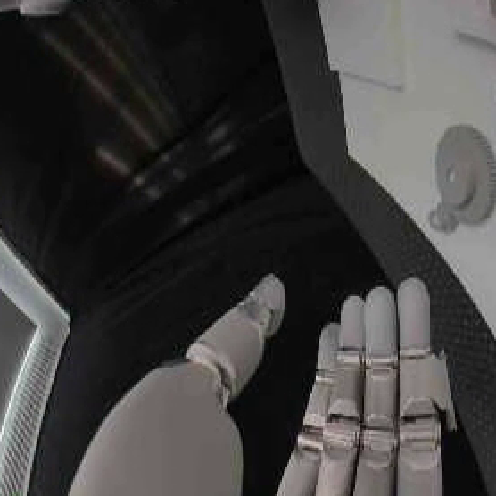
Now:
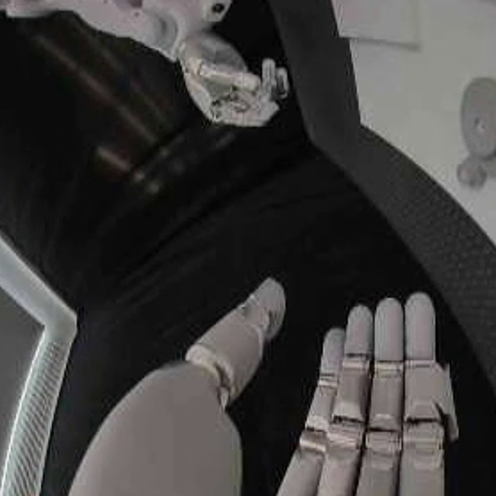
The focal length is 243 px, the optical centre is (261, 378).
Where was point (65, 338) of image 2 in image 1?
[57, 338]
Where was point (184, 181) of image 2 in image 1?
[181, 189]
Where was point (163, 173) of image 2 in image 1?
[162, 179]
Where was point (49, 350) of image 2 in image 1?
[40, 350]
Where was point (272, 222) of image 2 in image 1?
[264, 235]
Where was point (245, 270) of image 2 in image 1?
[236, 282]
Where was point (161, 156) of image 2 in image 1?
[161, 161]
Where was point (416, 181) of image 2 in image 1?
[395, 216]
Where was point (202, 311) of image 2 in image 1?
[193, 320]
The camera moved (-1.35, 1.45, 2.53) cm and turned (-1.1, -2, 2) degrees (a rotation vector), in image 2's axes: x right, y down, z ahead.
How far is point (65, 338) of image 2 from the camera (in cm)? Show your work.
In image 1: (57, 338)
Lens distortion: too large to triangulate
Estimated depth ≈ 136.0 cm
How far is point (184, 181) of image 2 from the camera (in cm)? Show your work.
In image 1: (181, 189)
Lens distortion: too large to triangulate
Estimated depth ≈ 100.4 cm
